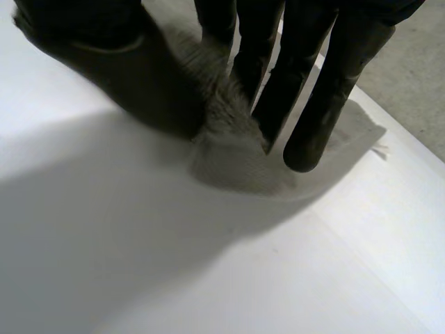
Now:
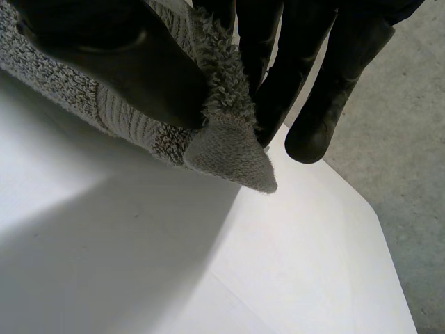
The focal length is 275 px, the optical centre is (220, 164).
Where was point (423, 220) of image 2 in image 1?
out of view
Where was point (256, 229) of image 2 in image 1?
[416, 243]
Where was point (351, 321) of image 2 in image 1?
out of view
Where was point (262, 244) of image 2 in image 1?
[427, 262]
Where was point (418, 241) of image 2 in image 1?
out of view
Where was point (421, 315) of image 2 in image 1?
out of view
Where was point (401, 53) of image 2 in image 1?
out of view
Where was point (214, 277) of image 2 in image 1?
[397, 300]
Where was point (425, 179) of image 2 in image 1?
out of view
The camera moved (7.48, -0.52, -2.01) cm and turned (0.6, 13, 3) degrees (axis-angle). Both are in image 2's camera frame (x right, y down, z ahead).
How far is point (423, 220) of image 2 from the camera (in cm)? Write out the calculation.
Match in image 1: out of view, so can't triangulate
Depth ≈ 64.6 cm
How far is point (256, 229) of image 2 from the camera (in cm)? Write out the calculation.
Match in image 1: (416, 243)
Lens distortion: small
With the camera's turn undone = (416, 243) rotated by (-0.6, -13, -3) degrees = (337, 229)
Disparity in x = 337 − 256 = 81 px
Pixels from centre = 337 − 220 = 117 px
Depth = (focal length × move right − pixels from centre × move ahead) ÷ disparity = (275 × 7.48 − 117 × (-2.01)) ÷ 81 = (2057 − (-235.17)) ÷ 81 = 2292.17 ÷ 81 = 28.3 cm
